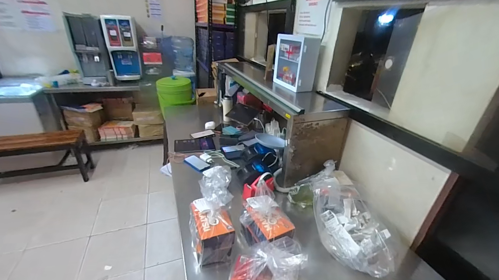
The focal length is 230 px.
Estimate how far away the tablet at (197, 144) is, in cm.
143.8
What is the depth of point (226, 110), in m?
1.747
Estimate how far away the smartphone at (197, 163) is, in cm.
125.3
